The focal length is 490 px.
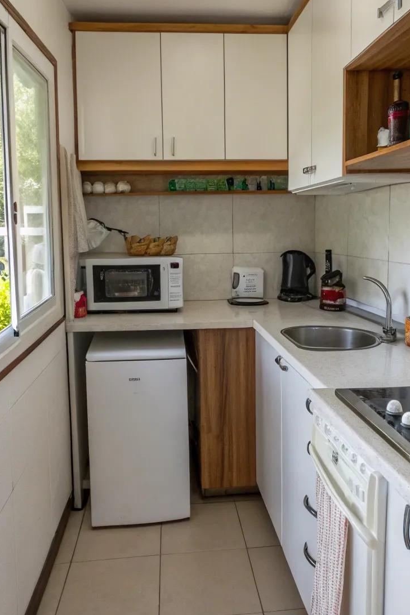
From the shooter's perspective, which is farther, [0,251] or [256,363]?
[256,363]

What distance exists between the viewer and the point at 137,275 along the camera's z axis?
2.50m

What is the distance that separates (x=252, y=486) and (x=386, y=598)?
1.53 metres

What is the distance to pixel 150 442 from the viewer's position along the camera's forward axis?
2263mm

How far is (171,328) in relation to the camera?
7.47 feet

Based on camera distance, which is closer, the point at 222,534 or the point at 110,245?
the point at 222,534

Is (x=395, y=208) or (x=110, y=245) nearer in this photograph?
(x=395, y=208)

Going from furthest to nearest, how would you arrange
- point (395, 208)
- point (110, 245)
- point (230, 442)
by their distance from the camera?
point (110, 245) > point (230, 442) > point (395, 208)

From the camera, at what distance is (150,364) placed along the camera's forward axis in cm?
222

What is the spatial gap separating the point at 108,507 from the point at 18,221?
1.38m

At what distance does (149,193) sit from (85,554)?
1.79m

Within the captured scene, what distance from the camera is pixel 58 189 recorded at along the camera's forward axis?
2256 mm

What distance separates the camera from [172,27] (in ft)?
8.05

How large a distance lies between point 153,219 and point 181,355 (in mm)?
978

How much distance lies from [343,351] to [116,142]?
1595 mm

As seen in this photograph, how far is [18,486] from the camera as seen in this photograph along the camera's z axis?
5.20ft

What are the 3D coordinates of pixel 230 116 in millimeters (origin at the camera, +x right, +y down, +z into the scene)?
(132, -1006, 2564)

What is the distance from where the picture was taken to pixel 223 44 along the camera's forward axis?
99.0 inches

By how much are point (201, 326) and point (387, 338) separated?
2.68 ft

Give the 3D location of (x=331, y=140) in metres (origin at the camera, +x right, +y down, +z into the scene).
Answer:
(0.50, -0.67, 1.95)

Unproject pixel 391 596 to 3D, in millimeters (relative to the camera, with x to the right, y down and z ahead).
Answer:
(359, 555, 975)

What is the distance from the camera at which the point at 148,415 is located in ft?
7.37

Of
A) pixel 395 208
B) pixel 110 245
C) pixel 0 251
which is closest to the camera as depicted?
pixel 0 251
